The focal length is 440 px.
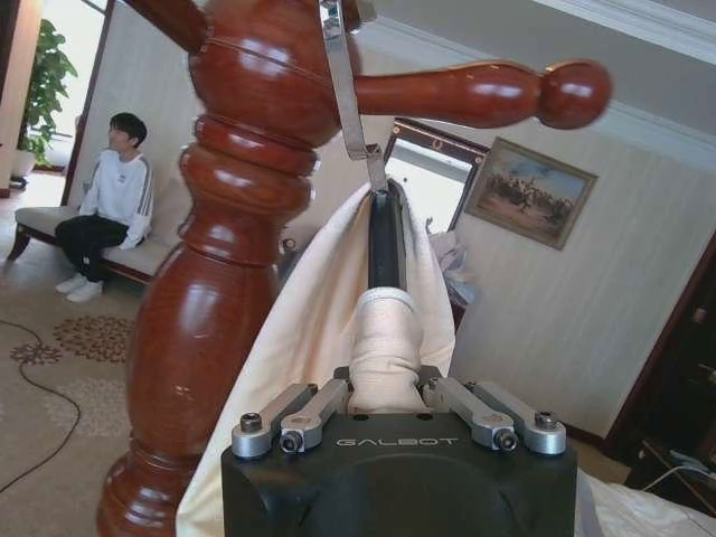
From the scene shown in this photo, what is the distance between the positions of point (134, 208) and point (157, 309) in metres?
3.11

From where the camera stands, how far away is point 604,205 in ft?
10.65

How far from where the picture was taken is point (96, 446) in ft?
5.65

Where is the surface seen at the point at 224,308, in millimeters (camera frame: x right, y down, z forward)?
(-73, 18, 235)

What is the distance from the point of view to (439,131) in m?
3.23

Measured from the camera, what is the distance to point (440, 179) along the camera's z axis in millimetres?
3296

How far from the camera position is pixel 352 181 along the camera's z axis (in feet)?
11.00

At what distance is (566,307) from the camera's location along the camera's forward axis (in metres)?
3.40

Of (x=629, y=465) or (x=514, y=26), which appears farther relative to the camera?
(x=629, y=465)

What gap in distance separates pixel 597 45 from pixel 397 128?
133.9 cm

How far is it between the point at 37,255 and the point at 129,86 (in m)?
1.46

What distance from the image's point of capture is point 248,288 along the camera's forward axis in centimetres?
24.2

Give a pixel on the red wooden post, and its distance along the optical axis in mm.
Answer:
(224, 256), 231 mm

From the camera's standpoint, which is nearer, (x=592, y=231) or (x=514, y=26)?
(x=514, y=26)

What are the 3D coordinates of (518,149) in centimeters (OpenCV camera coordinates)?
(116.3, -92.3, 323.3)

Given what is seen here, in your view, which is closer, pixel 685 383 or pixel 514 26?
pixel 514 26

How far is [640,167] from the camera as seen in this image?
10.429ft

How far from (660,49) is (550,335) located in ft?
6.65

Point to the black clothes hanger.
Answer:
(385, 241)
